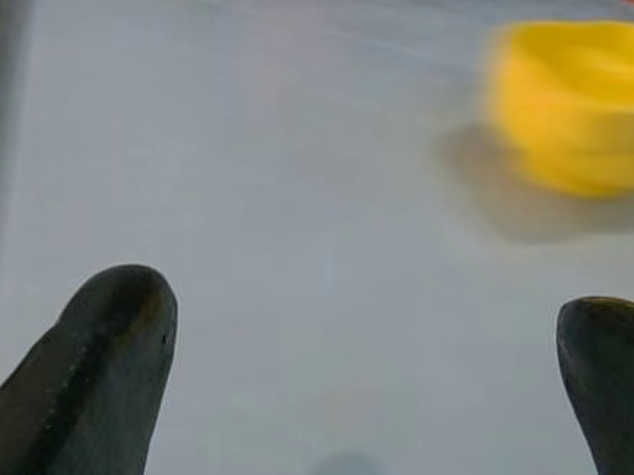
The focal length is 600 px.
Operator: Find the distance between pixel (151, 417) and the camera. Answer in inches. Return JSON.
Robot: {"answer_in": 3.5}
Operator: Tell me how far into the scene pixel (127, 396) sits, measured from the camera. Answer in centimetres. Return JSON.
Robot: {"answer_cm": 7.7}
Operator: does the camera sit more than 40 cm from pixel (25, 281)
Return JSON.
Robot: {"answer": false}
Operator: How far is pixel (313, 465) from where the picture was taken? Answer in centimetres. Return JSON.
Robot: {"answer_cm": 16.4}
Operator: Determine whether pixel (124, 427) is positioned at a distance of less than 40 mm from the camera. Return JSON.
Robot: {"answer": false}
